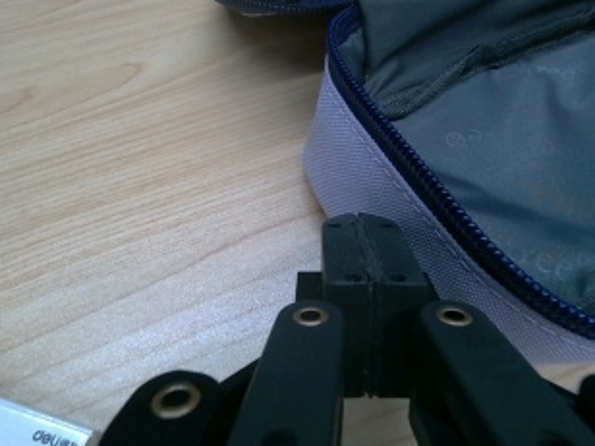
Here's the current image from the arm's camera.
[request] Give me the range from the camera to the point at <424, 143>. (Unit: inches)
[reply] 5in or so.
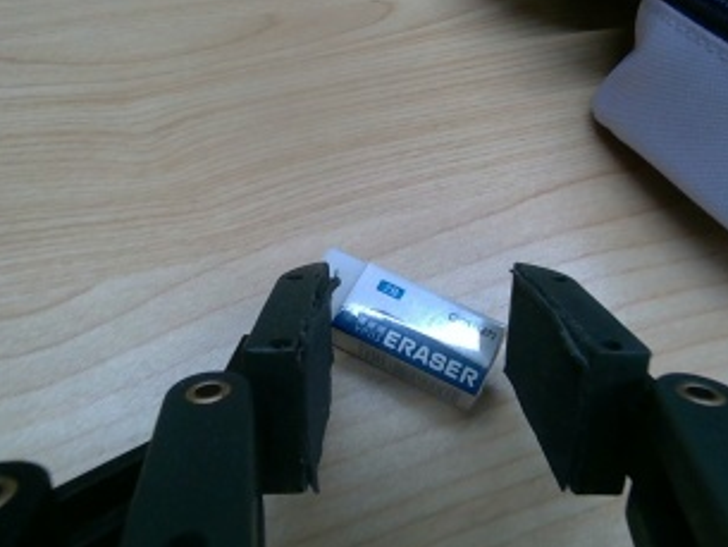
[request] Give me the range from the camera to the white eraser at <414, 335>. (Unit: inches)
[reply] 4in or so.
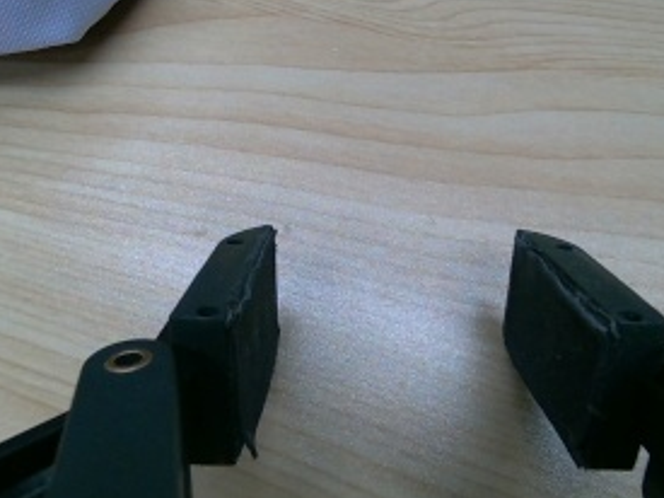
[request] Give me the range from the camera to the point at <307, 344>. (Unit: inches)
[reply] 4in or so.
